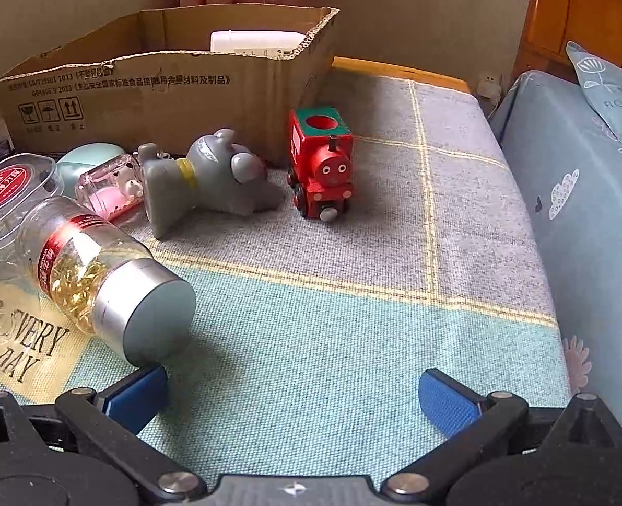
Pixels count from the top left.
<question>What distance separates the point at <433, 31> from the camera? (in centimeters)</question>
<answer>Estimated at 117.4 cm.</answer>
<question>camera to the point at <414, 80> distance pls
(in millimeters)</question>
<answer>Roughly 415 mm.</answer>
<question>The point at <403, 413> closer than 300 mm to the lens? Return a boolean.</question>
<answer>True</answer>
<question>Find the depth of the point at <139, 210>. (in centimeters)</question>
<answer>Its depth is about 22.2 cm.</answer>
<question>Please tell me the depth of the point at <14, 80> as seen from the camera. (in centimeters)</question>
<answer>It's about 21.5 cm away.</answer>
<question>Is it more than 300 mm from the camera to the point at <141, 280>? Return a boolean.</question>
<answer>False</answer>
